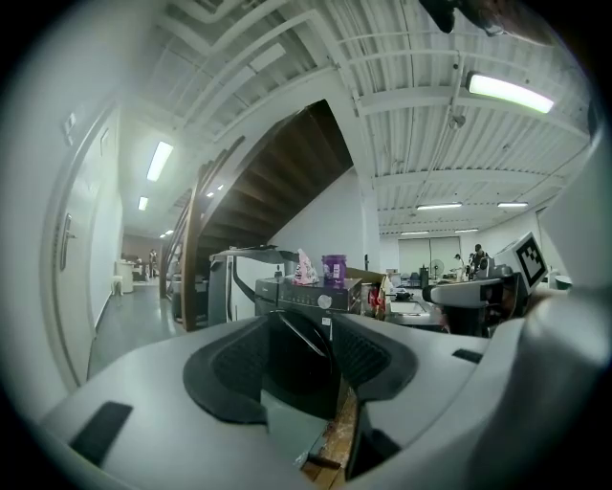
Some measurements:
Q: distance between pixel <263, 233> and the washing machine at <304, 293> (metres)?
1.87 meters

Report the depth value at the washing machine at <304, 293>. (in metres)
0.69 meters

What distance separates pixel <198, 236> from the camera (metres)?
1.68 meters

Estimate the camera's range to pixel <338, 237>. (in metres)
2.09 meters

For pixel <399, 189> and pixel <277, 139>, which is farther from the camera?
pixel <399, 189>

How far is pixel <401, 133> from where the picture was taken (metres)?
1.38 meters

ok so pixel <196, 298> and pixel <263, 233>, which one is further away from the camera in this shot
pixel <263, 233>

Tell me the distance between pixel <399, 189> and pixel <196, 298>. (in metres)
4.33 meters

